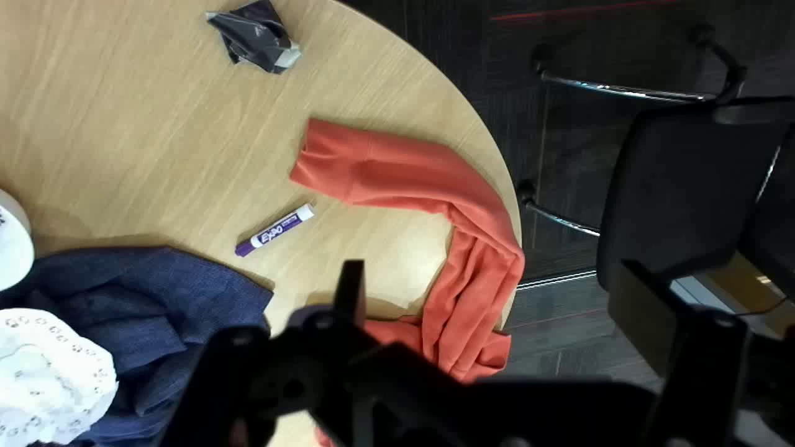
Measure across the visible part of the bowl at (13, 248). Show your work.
Actual size ≈ 9.2 cm
Edges: (17, 200), (17, 283)
Size in the image = 283 - 200 = 83 px
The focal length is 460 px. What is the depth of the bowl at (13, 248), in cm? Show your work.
Depth = focal length · actual size / size in the image = 460 · 9.2 / 83 = 51.0 cm
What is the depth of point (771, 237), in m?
1.197
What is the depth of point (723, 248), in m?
1.301
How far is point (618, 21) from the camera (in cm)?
141.6
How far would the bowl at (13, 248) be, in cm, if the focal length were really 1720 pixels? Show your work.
Depth = focal length · actual size / size in the image = 1720 · 9.2 / 83 = 190.7 cm
